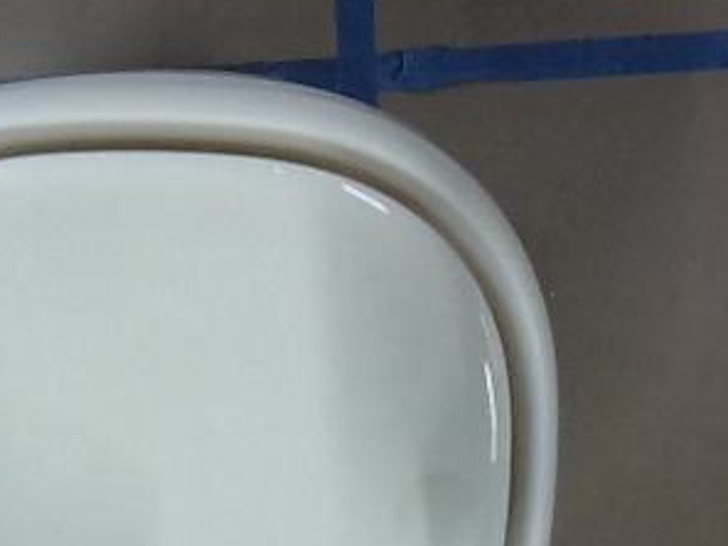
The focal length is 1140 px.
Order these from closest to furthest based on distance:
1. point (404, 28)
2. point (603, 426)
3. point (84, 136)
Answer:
point (84, 136), point (404, 28), point (603, 426)

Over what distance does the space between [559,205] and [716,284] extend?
0.168ft

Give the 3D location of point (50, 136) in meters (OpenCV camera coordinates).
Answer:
(-0.045, -0.020, 0.165)

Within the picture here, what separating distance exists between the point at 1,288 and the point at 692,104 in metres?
0.209

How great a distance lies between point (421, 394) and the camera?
0.180 m

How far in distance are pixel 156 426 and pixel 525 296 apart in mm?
61

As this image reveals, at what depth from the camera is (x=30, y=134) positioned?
164 millimetres

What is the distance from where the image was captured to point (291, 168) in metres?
0.170

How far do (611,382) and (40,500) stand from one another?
0.638ft

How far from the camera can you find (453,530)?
0.186 m

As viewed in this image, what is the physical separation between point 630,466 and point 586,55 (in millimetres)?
118

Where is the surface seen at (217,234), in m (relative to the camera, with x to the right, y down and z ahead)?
(-0.022, -0.006, 0.171)

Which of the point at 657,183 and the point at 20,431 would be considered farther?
the point at 657,183

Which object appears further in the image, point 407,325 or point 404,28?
point 404,28

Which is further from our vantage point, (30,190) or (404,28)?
(404,28)

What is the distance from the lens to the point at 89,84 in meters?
0.167

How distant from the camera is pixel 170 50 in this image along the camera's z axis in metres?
0.297

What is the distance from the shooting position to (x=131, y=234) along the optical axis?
6.65 inches

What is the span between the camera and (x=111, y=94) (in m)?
0.165

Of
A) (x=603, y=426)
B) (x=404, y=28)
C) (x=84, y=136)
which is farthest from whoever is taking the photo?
(x=603, y=426)

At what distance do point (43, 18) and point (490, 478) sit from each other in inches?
6.98

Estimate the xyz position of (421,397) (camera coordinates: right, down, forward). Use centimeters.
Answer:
(0.9, 2.0, 18.0)

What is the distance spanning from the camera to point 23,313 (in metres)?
0.170
